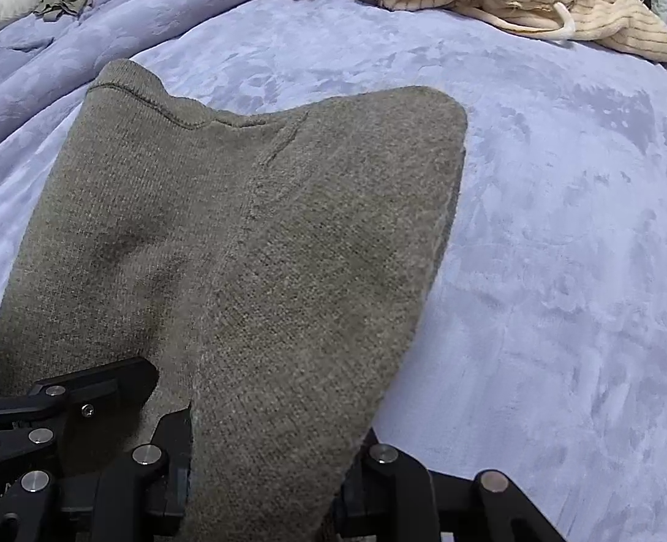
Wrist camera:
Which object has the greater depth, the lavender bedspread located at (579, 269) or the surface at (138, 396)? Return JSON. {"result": "lavender bedspread located at (579, 269)"}
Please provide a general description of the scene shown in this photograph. A folded grayish-brown knitted item lies on a soft lavender covering, with black mechanical gripper parts along the bottom of the view. A cream ribbed cloth item is partly visible at the upper right, and a small portion of a darker item appears at the upper left.
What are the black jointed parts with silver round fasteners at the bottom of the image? They are parts of a mechanical gripper.
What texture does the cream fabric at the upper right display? A ribbed knit texture.
